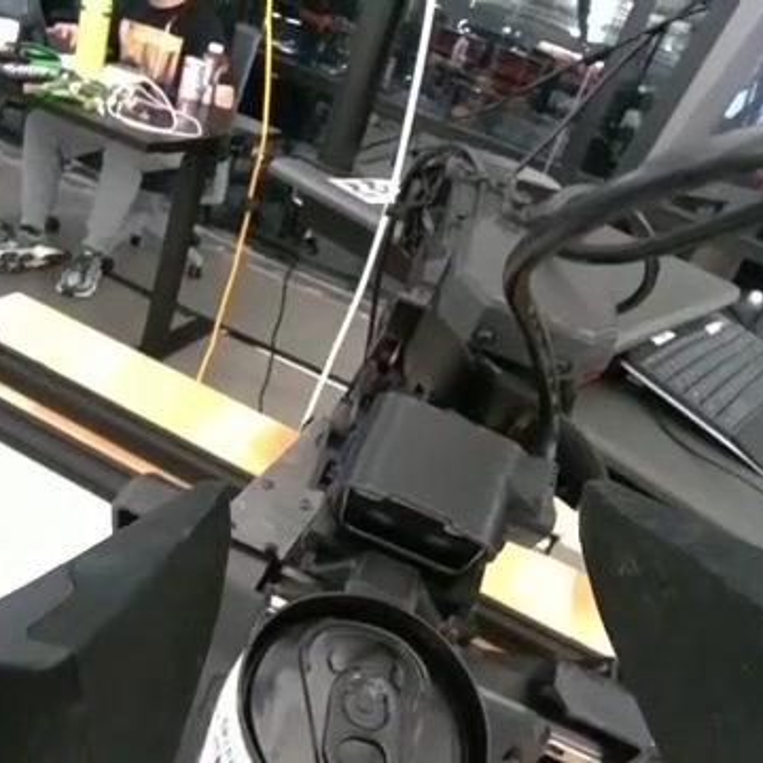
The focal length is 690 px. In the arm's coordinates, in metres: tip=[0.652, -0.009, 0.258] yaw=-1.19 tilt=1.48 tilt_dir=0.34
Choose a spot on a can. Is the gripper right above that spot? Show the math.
Can: at (348, 689)
Going straight down, the gripper lands at: (287, 747)
Gap right in the image ≈ 0.012 m
Gap up in the image ≈ 0.013 m
Image right, in the arm's axes = (cos(yaw), sin(yaw)) = (cos(-1.19), sin(-1.19)) = (0.372, -0.928)
Image up, in the arm's axes = (-sin(yaw), cos(yaw)) = (0.928, 0.372)
Move = gap right × image right + gap up × image up = 0.012 × (0.372, -0.928) + 0.013 × (0.928, 0.372) = (0.017, -0.006) m
Target = tip + move = (0.652, -0.009) + (0.017, -0.006) = (0.669, -0.015) m
Distance to move = √(0.017² + (-0.006)²) = 0.018 m
Lined up (within 0.02 m)? 0.018 < 0.02, so yes
